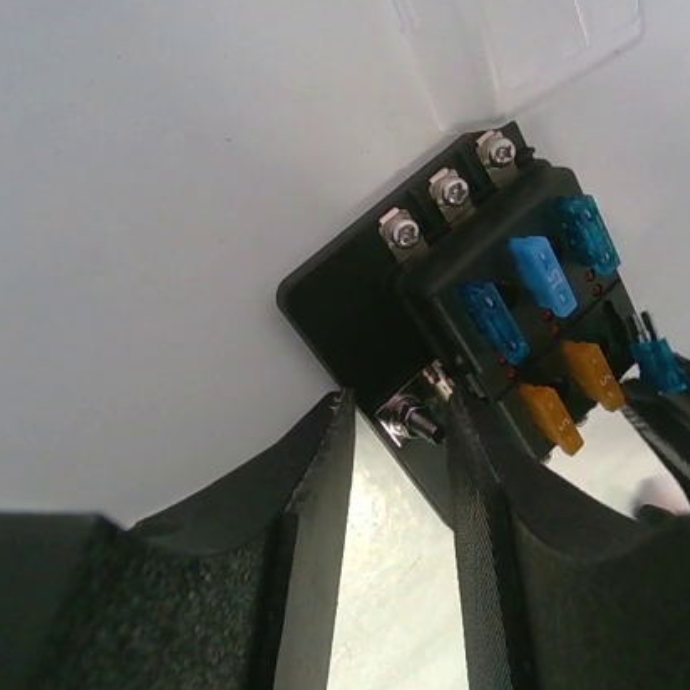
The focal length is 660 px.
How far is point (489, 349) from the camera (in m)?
0.146
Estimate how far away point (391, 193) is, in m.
0.148
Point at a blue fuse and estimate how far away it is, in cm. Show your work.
Position in the image: (541, 273)
Edge pixels: (523, 238), (562, 316)
Apparent size = √((562 − 523)² + (316 − 238)²) = 87 px
Actual size ≈ 1.9 cm
Distance from the camera = focal length × actual size ÷ apparent size = 660 × 1.9 ÷ 87 = 14.4 cm
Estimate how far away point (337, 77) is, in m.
0.137
